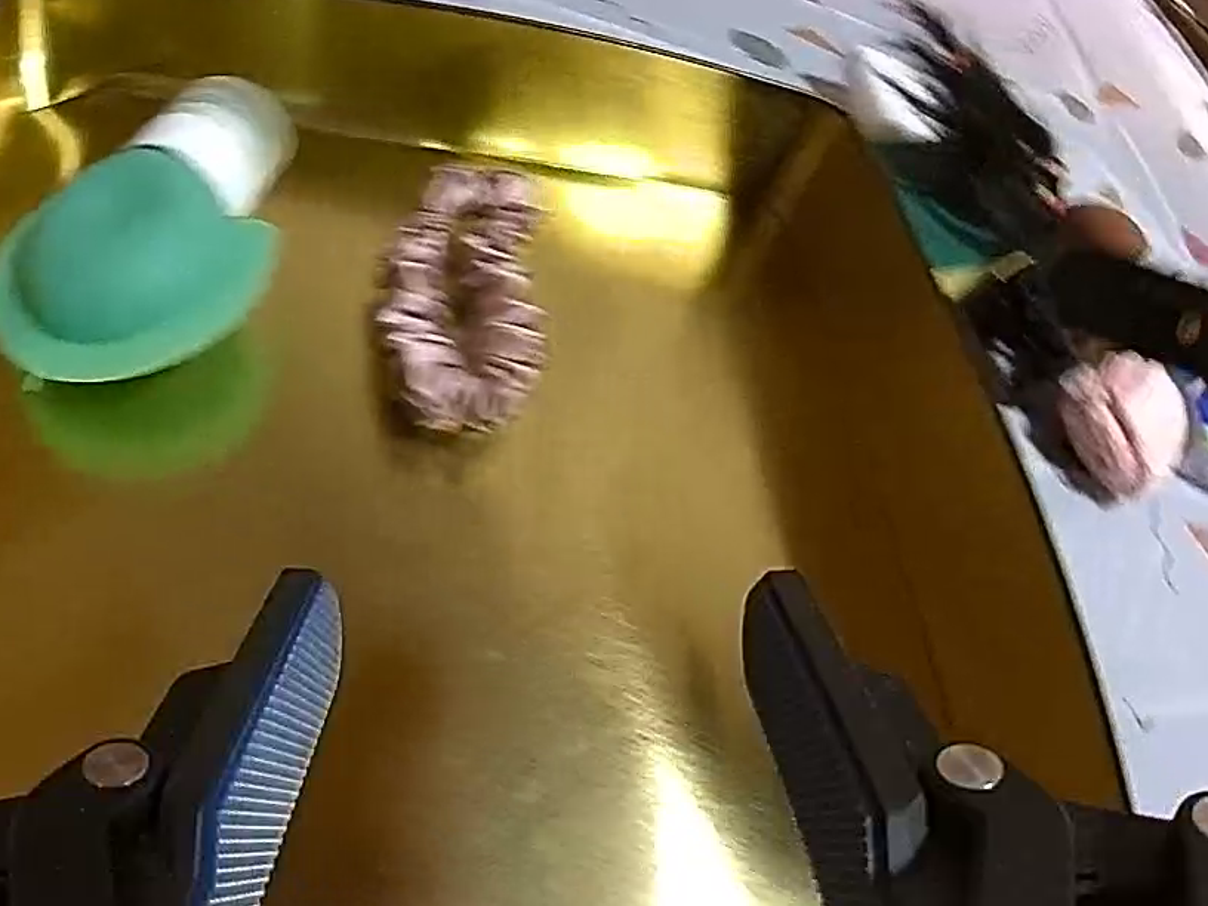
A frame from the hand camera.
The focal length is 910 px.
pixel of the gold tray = column 561, row 763
